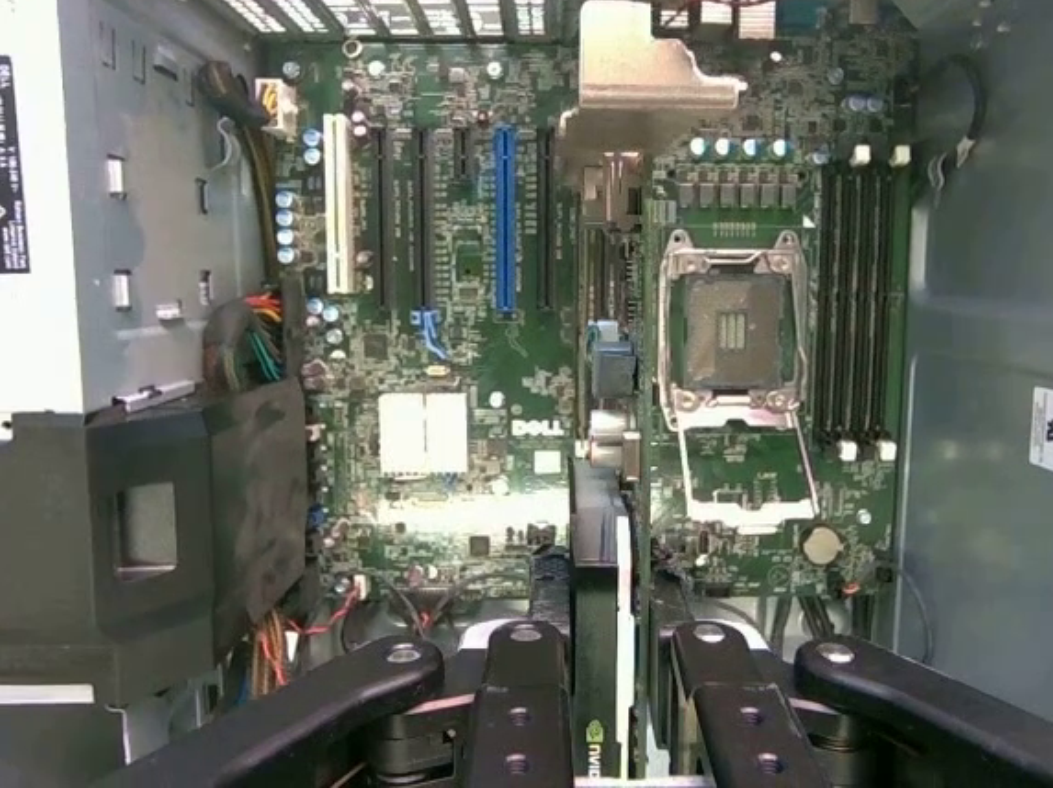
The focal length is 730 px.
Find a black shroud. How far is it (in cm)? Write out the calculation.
Location: (168, 515)
Edges: (145, 410), (145, 697)
Apparent size = 697 − 410 = 287 px
Real size ≈ 10.0 cm
Distance = focal length × real size / apparent size = 730 × 10.0 / 287 = 25.4 cm
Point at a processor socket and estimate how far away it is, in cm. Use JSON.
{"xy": [734, 338], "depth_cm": 37.1}
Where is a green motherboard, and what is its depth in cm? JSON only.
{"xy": [443, 349], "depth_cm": 36.8}
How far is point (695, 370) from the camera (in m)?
0.372
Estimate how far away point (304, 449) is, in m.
0.346
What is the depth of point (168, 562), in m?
0.248
